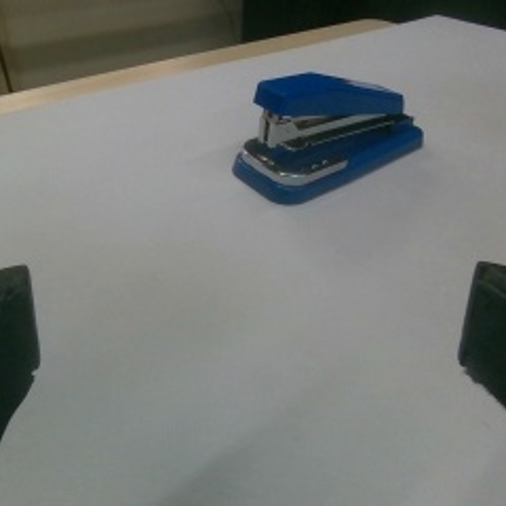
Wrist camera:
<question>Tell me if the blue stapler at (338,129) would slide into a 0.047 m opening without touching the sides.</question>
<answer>nope</answer>
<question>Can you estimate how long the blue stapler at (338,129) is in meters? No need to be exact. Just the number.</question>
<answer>0.11</answer>
